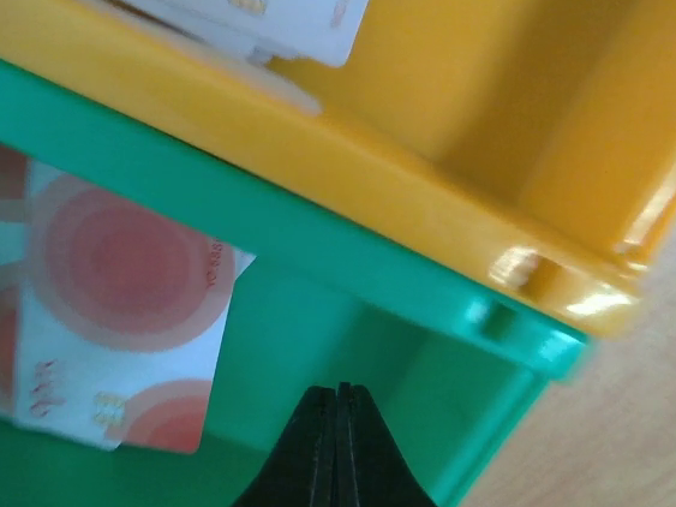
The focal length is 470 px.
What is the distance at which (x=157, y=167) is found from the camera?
0.222ft

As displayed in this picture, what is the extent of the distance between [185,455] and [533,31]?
165mm

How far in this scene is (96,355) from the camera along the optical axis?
12.7 cm

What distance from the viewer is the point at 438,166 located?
0.139 m

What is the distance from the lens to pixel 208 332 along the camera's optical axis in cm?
12.7

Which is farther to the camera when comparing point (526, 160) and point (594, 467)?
point (594, 467)

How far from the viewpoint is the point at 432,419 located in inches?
5.45

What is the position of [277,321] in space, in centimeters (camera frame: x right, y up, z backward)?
(-2.0, -2.2, -15.7)

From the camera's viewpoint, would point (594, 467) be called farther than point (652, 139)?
Yes

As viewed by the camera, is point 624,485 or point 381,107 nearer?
point 381,107

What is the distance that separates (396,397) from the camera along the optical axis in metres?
0.156

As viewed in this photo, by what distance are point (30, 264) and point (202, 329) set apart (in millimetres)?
46

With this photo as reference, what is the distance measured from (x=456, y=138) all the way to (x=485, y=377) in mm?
68

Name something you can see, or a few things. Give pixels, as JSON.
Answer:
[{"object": "green bin", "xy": [312, 234]}]

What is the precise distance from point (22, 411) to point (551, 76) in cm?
17.8

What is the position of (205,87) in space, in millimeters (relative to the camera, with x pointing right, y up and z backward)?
(-18, 22, -62)

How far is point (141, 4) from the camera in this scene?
4.11 inches

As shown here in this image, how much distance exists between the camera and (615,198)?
0.111m
